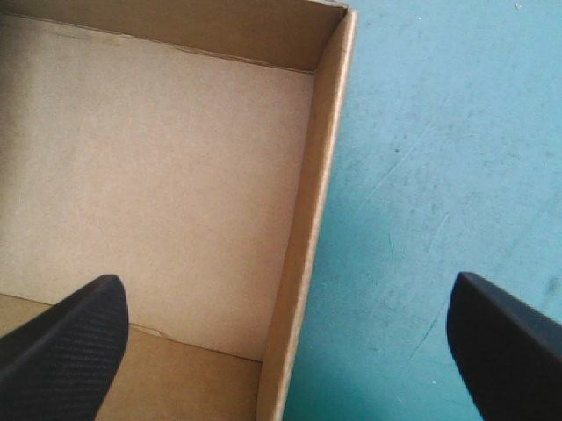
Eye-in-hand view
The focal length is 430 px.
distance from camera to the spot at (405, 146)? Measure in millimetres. It's about 263 millimetres away.
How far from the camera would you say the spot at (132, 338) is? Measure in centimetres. About 26.2 centimetres from the camera.
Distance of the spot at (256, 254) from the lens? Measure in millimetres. 269 millimetres from the camera.
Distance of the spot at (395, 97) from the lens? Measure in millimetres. Somewhere near 263 millimetres.
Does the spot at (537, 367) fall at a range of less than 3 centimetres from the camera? No.
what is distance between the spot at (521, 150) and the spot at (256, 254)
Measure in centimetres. About 16.9 centimetres.
